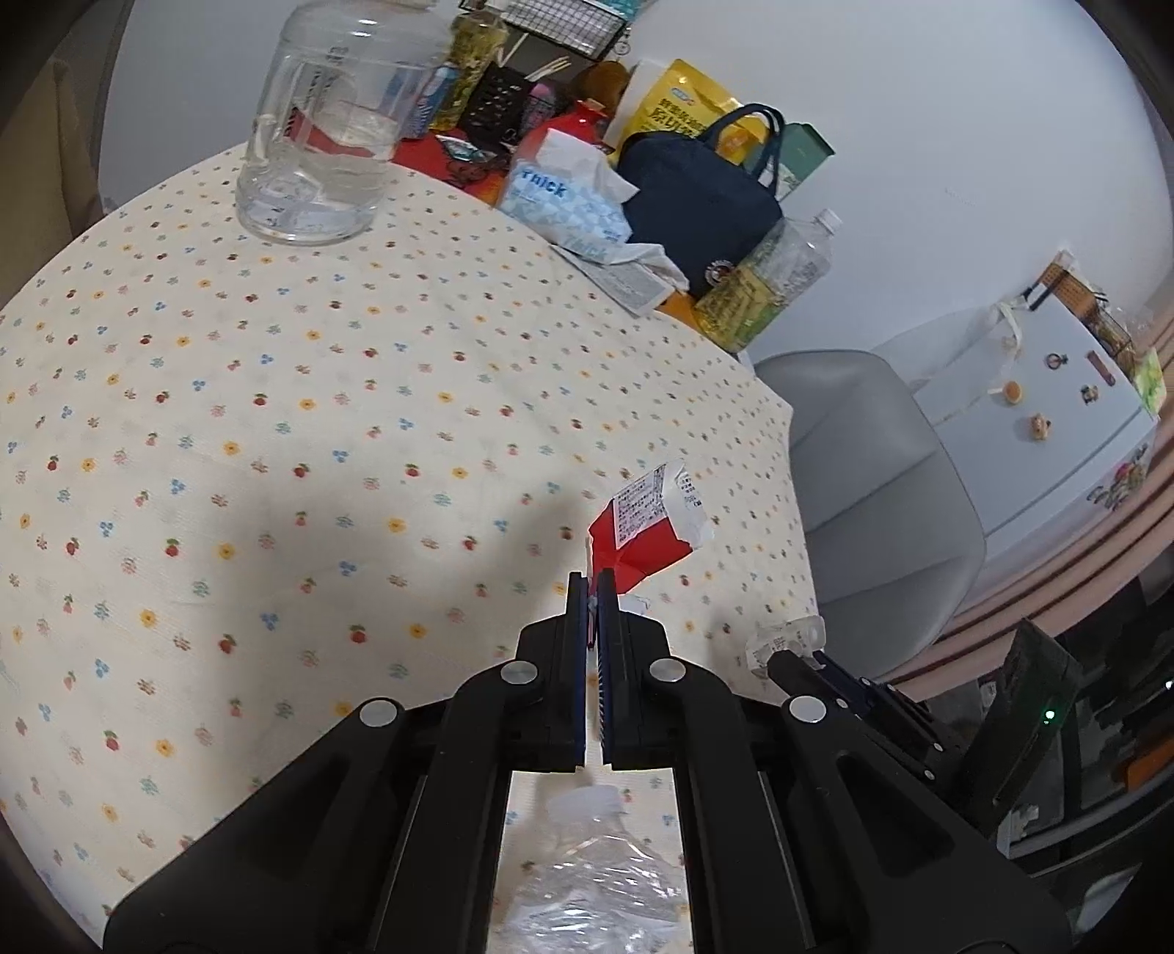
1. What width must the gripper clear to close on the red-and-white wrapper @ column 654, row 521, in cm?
4.5 cm
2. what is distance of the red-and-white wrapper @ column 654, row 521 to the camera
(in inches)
5.8 in
